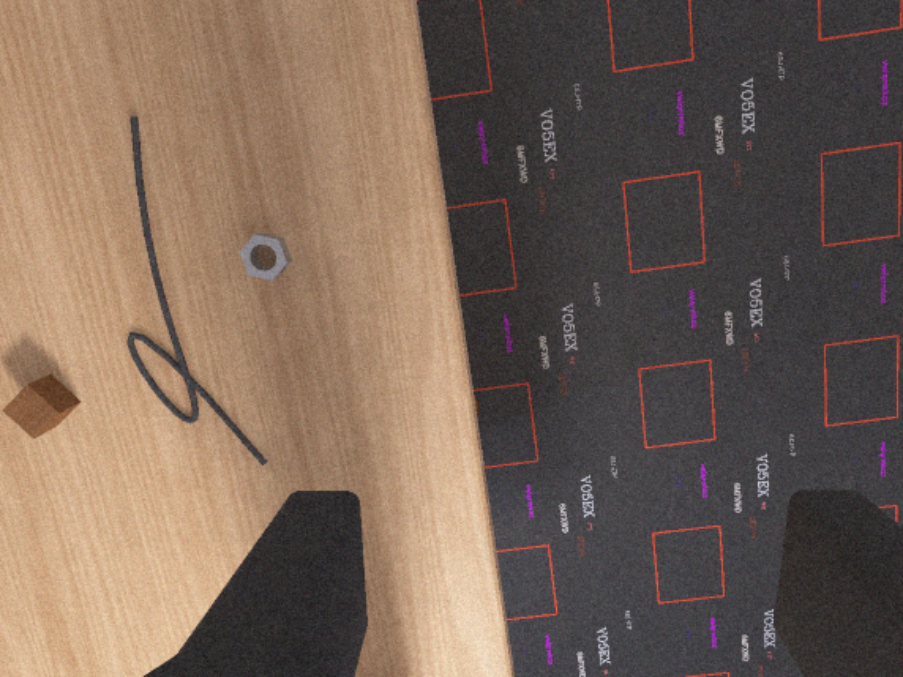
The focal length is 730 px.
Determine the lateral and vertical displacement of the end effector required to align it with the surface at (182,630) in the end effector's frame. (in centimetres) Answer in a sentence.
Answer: To point right at the surface at (182,630), I need to shift 17.6cm to the left and 20.2cm down.
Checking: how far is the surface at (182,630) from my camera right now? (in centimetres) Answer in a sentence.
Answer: The camera is separated from the surface at (182,630) by 39.8cm.
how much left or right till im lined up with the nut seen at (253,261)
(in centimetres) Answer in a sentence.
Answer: The lateral offset of the nut seen at (253,261) from the gripper fingertips is 11.9cm to the left.
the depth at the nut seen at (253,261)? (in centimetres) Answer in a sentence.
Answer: The distance from the camera to the nut seen at (253,261) is 33.7cm.
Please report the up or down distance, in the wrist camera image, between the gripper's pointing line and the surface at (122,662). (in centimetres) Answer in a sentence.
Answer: In the gripper's frame, the surface at (122,662) sits relative to its pointing line, up or down, at 22.3cm down.
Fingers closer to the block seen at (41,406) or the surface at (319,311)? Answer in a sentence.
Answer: Out of the surface at (319,311) and the block seen at (41,406), the TCP is closer to the surface at (319,311).
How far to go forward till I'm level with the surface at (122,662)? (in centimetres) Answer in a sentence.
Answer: The fingertips would come level with the surface at (122,662) after a forward move of 25.5cm.
